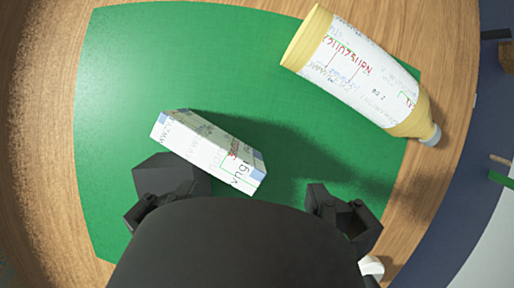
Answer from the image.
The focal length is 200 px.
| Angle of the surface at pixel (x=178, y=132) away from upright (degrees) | 90 |
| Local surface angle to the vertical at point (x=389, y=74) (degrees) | 86 |
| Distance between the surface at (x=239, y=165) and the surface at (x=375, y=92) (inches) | 4.6 |
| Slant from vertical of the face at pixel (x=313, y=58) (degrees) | 47 |
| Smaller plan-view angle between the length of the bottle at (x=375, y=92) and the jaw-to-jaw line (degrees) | 26 |
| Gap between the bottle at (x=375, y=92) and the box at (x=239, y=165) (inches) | 3.0 |
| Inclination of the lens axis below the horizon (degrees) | 78 |
